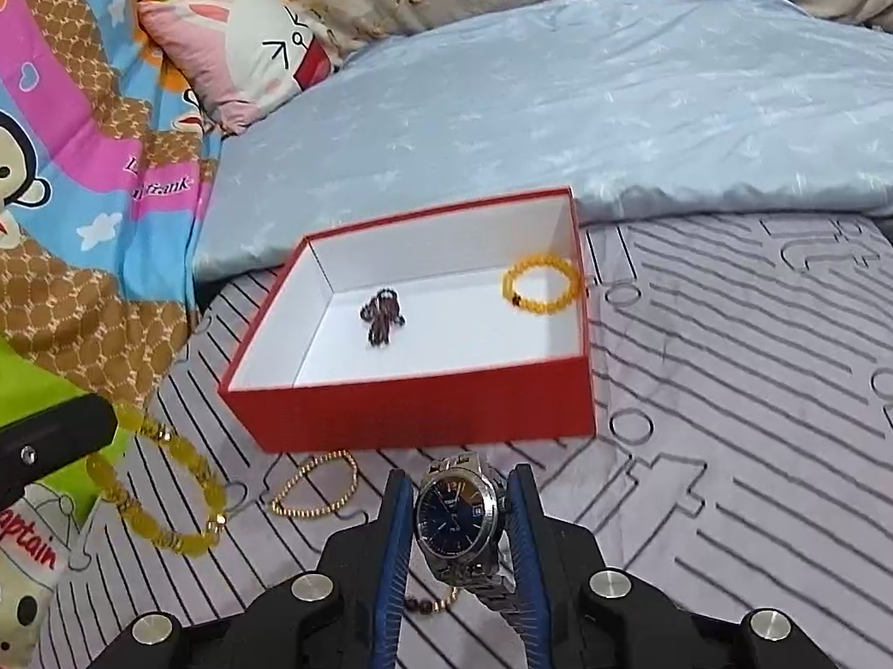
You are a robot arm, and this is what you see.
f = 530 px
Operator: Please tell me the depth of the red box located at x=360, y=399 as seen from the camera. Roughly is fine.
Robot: Roughly 295 mm
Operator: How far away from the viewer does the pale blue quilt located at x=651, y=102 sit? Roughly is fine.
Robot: Roughly 544 mm
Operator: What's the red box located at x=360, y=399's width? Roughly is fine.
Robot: Roughly 246 mm
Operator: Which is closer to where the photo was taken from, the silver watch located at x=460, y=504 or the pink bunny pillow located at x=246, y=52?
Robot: The silver watch
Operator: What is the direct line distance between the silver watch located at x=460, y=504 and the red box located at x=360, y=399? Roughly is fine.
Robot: Roughly 195 mm
